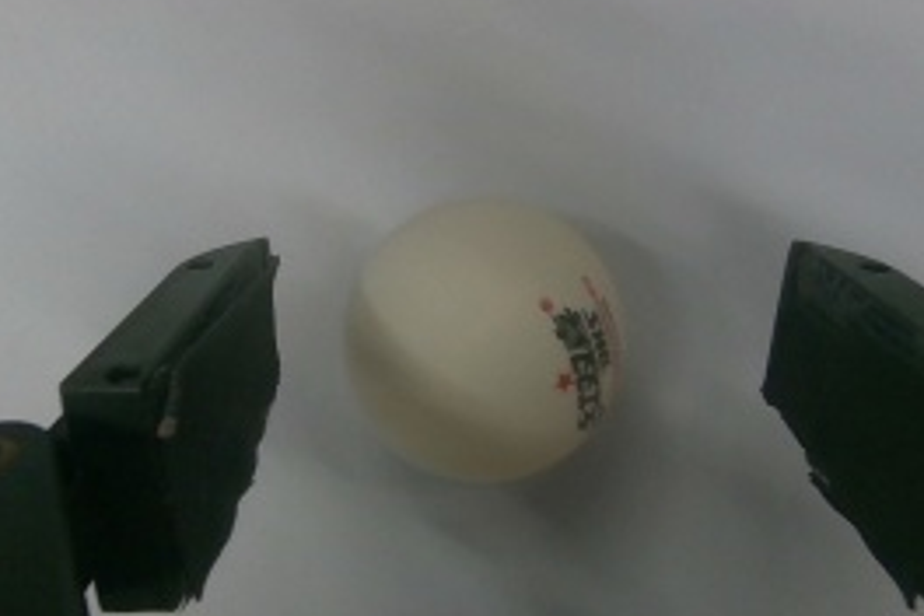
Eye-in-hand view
width across the cream ping-pong ball: 36mm
lens-to-cream ping-pong ball distance: 93mm
